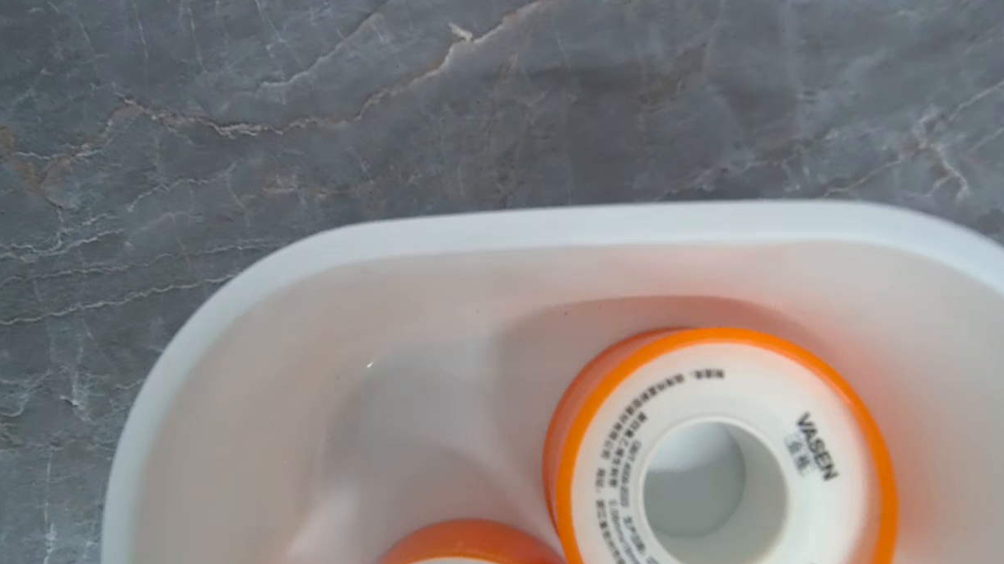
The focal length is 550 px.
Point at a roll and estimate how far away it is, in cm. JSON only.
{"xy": [716, 454], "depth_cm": 13.5}
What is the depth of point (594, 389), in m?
0.12
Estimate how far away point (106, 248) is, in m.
0.16
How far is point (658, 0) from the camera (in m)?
0.15
